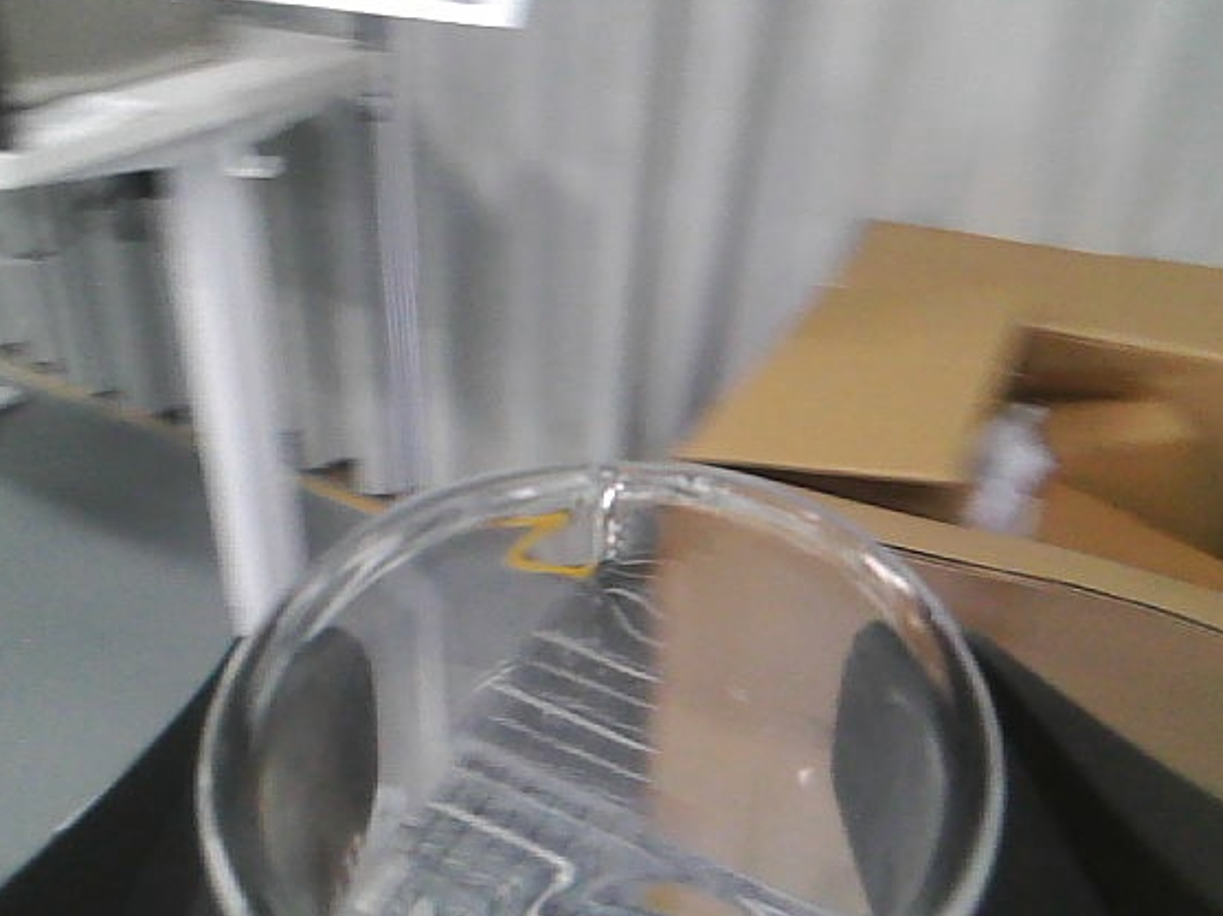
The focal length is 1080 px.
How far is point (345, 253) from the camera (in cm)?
172.4
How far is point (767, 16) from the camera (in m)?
1.286
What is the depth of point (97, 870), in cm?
7.5
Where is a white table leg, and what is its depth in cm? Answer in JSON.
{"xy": [240, 352], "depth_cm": 123.1}
